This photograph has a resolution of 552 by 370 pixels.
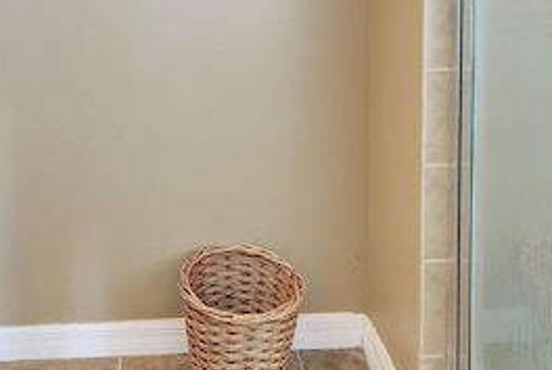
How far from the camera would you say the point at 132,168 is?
7.04ft

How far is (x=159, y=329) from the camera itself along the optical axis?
7.25 ft

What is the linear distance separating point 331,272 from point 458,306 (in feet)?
1.80

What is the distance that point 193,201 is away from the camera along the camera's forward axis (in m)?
2.18

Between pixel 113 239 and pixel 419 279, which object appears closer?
pixel 419 279

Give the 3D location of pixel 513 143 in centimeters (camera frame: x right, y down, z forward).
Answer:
(41, -7, 162)

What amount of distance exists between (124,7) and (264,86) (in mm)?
369

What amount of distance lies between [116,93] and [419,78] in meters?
0.74

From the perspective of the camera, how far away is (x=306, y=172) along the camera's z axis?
2.19 metres

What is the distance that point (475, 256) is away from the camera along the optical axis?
1.70 metres

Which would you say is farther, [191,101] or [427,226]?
[191,101]

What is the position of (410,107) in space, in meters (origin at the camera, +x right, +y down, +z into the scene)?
(0.26, -0.15, 1.79)

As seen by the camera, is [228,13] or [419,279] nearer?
[419,279]

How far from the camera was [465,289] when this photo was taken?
67.6 inches

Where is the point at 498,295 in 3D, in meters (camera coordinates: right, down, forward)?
(0.40, 0.20, 1.66)

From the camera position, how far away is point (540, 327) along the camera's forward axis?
1.56 metres

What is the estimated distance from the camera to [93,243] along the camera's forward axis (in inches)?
85.3

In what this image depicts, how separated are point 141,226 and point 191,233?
12 cm

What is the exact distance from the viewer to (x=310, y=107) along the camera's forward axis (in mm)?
2164

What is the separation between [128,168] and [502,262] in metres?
0.91

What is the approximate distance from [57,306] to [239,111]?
0.63 metres
